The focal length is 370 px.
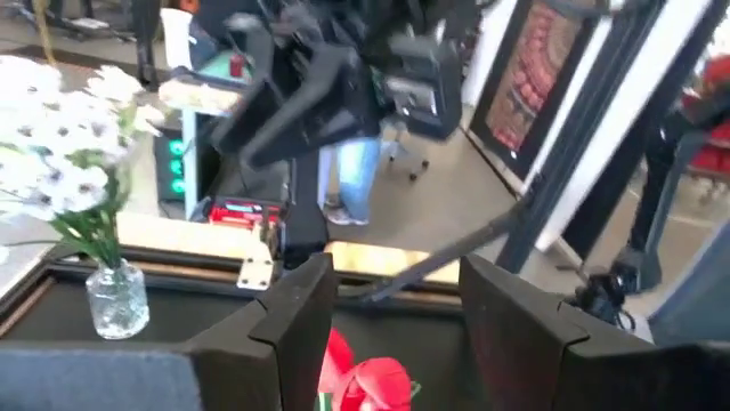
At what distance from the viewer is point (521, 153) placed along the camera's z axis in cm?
337.9

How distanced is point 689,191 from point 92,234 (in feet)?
17.138

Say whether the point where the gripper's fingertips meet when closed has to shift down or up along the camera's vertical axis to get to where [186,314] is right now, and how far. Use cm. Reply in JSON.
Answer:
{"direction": "down", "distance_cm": 14.1}

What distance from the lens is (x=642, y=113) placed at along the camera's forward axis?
2076 millimetres

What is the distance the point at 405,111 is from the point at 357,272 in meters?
0.512

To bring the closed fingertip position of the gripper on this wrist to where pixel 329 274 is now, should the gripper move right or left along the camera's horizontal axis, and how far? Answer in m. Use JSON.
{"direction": "left", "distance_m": 0.020}

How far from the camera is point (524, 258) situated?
62.0cm

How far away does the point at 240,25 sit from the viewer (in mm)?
260

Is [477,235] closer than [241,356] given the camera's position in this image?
No

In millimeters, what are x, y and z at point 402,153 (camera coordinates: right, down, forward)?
(352, -558, 3753)

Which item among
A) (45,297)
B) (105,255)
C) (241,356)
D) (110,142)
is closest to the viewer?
(241,356)

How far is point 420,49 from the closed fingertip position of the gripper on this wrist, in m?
0.128

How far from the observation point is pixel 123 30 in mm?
4763

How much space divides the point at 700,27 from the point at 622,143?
654mm

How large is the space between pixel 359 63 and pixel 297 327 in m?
0.172

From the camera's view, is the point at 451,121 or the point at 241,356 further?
the point at 451,121

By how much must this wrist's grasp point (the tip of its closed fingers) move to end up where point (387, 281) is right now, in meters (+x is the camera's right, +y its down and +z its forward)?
(0.024, 0.106, 0.526)

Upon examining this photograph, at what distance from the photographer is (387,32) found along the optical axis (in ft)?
0.759

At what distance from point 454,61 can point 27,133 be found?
0.363 meters

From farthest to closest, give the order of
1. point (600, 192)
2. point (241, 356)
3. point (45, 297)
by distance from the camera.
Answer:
point (600, 192) > point (45, 297) > point (241, 356)

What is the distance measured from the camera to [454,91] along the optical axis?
0.198 meters

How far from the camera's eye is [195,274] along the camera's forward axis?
0.614 metres

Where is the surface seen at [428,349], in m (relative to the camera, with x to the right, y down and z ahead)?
(0.099, 0.229, 0.598)

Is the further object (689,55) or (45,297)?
(689,55)

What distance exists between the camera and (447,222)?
9.078ft

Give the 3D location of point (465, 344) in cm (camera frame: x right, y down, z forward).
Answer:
(16.7, 22.9, 62.4)

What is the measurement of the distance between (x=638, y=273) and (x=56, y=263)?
0.964 meters
